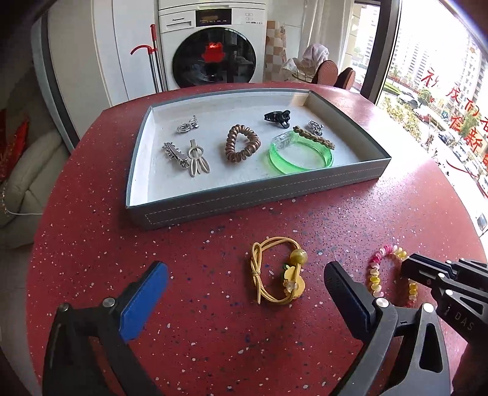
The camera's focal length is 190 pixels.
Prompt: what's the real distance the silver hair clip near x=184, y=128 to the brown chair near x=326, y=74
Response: 785 mm

